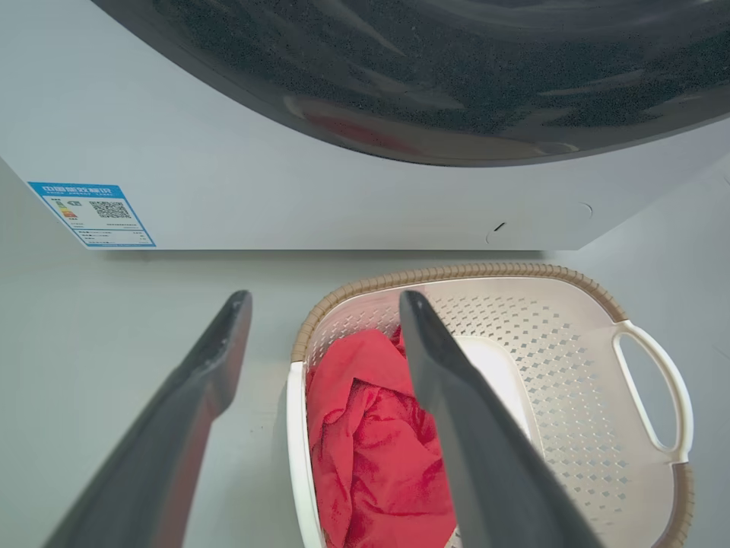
The camera sees the surface at x=422, y=44 at a depth of 18.5 centimetres.
From the camera's viewpoint, the farther of the surface at x=232, y=255 and the surface at x=265, y=389 is the surface at x=232, y=255.
Out of the surface at x=569, y=32 and the surface at x=579, y=183, the one further from the camera is the surface at x=579, y=183.
